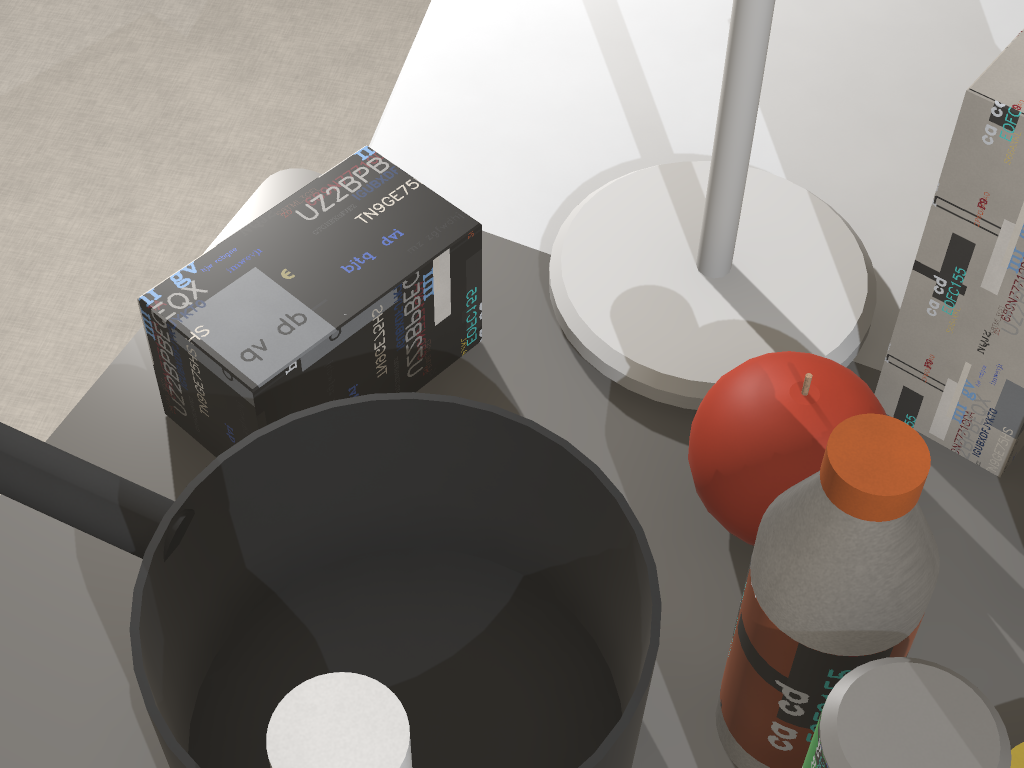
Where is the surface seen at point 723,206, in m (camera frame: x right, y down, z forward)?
(0.090, -0.075, 0.679)

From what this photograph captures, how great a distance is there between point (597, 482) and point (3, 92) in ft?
4.968

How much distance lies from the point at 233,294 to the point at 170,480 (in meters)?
0.088

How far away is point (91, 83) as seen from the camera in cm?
188.9

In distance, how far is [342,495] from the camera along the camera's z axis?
603 mm

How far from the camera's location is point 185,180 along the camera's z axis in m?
1.787

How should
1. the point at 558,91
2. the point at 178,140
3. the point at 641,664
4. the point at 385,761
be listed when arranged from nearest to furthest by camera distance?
1. the point at 385,761
2. the point at 641,664
3. the point at 558,91
4. the point at 178,140

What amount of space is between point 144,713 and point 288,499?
0.315 ft

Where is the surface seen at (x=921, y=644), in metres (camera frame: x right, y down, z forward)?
(0.158, 0.100, 0.617)

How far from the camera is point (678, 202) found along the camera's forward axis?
2.438 feet

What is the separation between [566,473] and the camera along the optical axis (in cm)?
56.3

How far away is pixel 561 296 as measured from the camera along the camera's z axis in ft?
2.322

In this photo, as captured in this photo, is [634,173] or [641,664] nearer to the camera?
[641,664]

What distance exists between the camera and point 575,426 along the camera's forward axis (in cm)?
68.1

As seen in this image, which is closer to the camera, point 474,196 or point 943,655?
point 943,655

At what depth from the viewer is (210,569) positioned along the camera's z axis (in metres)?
0.574

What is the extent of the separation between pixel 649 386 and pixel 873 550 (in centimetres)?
21.5
